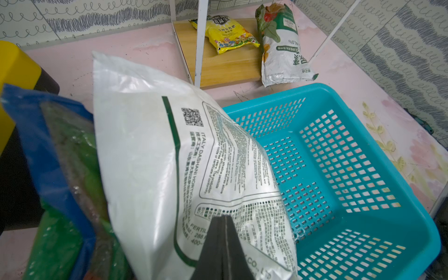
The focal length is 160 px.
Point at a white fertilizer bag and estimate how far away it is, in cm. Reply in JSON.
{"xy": [185, 168], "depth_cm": 10.0}
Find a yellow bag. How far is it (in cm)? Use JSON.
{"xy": [227, 35], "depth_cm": 35.5}
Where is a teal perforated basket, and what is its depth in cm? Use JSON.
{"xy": [364, 229], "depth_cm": 25.6}
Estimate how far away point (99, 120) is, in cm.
8.9
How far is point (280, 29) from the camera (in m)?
0.357
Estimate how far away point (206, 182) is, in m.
0.112
